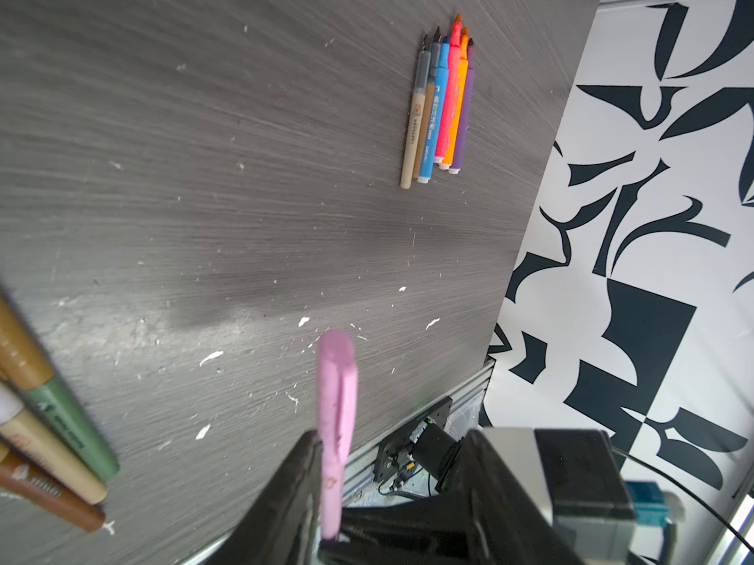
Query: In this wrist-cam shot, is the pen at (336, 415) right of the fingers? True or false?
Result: False
